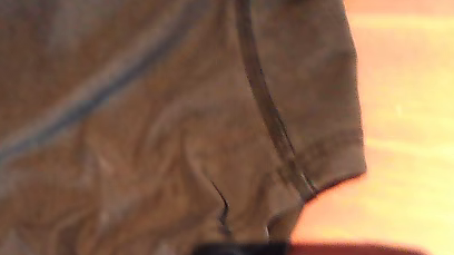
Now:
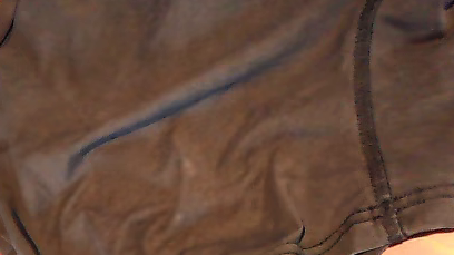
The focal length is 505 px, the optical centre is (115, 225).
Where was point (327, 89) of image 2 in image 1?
[219, 64]
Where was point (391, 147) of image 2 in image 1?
[287, 108]
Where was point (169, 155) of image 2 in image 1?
[84, 157]
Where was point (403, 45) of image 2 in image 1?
[280, 7]
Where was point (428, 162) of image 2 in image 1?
[324, 115]
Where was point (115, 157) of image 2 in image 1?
[32, 170]
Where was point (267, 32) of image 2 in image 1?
[153, 19]
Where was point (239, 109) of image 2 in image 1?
[142, 99]
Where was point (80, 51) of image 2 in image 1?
out of view
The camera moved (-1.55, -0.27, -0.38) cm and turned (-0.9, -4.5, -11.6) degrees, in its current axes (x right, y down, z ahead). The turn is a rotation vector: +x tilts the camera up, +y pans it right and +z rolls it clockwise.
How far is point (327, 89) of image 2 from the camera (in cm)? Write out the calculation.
Same point in image 1: (219, 64)
Lens distortion: small
Corrected for the turn = (219, 64) rotated by (0.9, 4.5, 11.6) degrees = (294, 81)
Disparity in x = 294 − 327 = -33 px
Pixels from centre = 294 − 115 = 179 px
Depth = (focal length × move right − pixels from centre × move ahead) ÷ disparity = (505 × (-1.55) − 179 × (-0.38)) ÷ (-33) = (-782.75 − (-68.02)) ÷ (-33) = -714.73 ÷ (-33) = 21.7 cm
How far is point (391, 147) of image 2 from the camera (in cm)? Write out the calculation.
Same point in image 1: (287, 108)
Lens distortion: small
Corrected for the turn = (287, 108) rotated by (0.9, 4.5, 11.6) degrees = (355, 138)
Disparity in x = 355 − 391 = -36 px
Pixels from centre = 355 − 115 = 240 px
Depth = (focal length × move right − pixels from centre × move ahead) ÷ disparity = (505 × (-1.55) − 240 × (-0.38)) ÷ (-36) = (-782.75 − (-91.2)) ÷ (-36) = -691.55 ÷ (-36) = 19.2 cm
